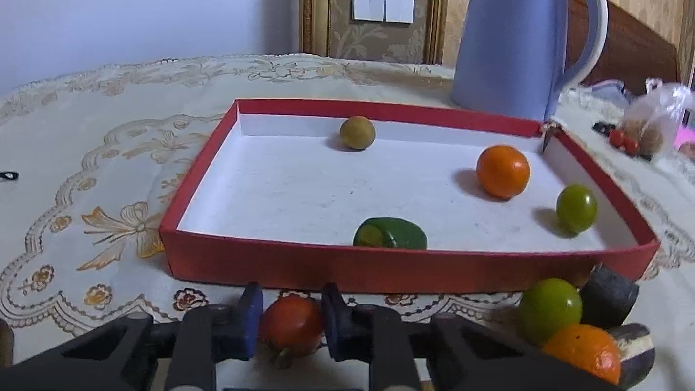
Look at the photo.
| the red tomato camera depth | 12 centimeters |
| width across the brown fruit at (357, 133) | 3 centimeters |
| shallower of the green fruit at (576, 208) and the brown fruit at (357, 133) | the green fruit |
| the blue kettle z distance from camera | 33 centimeters |
| Euclidean distance the brown fruit at (357, 133) to the red tray at (402, 267) | 15 centimeters |
